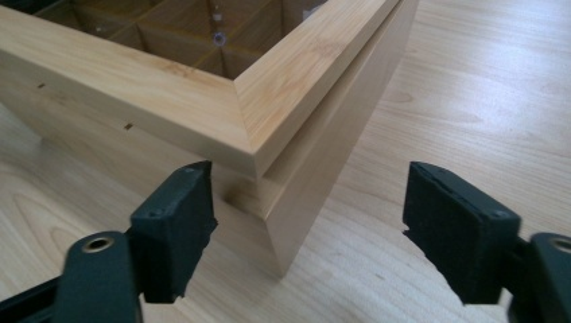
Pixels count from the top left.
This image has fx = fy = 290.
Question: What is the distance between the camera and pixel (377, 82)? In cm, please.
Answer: Maybe 20.1 cm.

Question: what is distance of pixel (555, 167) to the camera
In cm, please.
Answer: About 18.5 cm from the camera.

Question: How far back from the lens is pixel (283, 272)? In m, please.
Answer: About 0.154 m.

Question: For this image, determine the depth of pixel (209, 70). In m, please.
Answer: About 0.165 m.

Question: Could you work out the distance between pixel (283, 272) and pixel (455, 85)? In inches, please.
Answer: 8.0 in or so.

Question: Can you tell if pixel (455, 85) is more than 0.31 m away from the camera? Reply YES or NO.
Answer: NO

